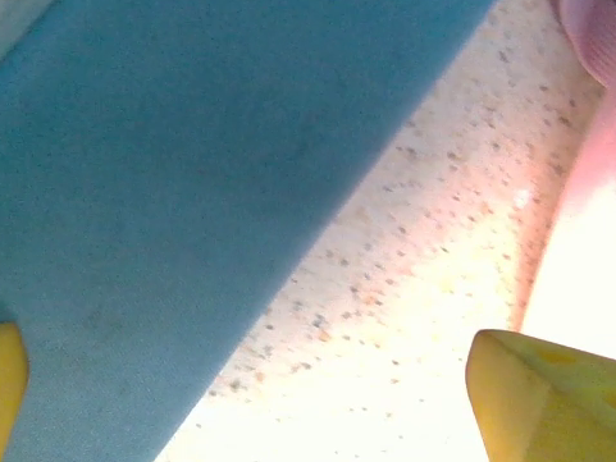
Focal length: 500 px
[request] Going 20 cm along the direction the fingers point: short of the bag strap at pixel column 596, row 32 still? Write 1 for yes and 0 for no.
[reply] 0
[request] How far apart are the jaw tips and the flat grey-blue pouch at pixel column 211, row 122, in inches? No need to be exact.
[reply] 2 in
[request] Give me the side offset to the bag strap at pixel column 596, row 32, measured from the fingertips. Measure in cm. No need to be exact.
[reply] Right: 12 cm
